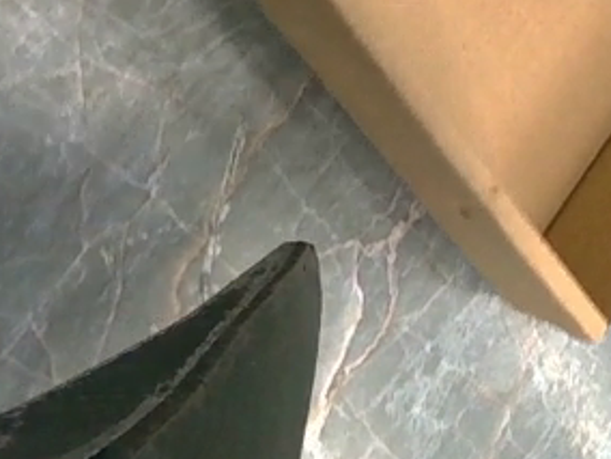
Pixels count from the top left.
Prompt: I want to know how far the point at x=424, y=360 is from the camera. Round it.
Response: I'd estimate 8 inches.

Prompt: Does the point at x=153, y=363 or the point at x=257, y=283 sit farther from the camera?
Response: The point at x=257, y=283 is farther.

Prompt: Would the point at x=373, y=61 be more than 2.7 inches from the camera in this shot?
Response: yes

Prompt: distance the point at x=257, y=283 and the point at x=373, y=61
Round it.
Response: roughly 2 inches

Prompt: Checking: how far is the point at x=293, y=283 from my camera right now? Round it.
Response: It's roughly 5 inches from the lens.

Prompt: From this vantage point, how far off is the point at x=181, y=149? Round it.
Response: It's about 6 inches away.

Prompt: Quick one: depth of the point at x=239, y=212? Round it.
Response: The point at x=239, y=212 sits about 7 inches away.

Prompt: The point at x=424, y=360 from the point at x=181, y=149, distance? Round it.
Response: My estimate is 3 inches.

